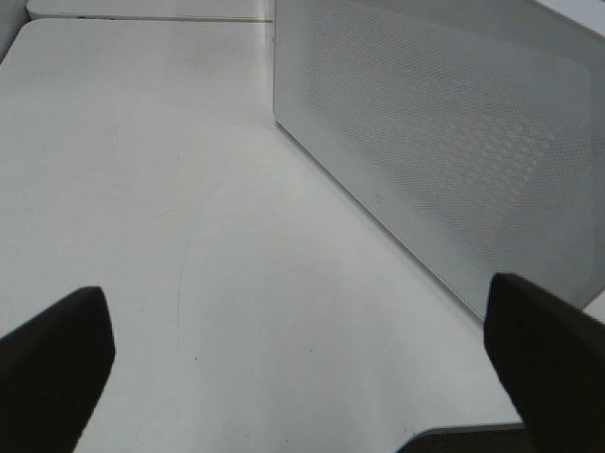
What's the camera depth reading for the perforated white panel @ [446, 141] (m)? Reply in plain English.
The camera is 0.345 metres from the perforated white panel @ [446, 141].
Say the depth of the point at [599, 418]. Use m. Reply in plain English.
Depth: 0.083 metres.
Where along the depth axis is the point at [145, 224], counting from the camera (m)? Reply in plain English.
Maybe 0.461 metres.
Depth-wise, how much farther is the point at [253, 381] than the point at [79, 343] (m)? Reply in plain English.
The point at [253, 381] is farther by 0.267 metres.
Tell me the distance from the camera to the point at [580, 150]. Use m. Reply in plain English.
About 0.264 metres from the camera.
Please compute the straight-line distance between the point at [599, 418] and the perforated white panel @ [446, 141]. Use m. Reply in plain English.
About 0.284 metres, straight-line.
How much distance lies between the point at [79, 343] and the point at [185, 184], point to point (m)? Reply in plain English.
0.405 metres
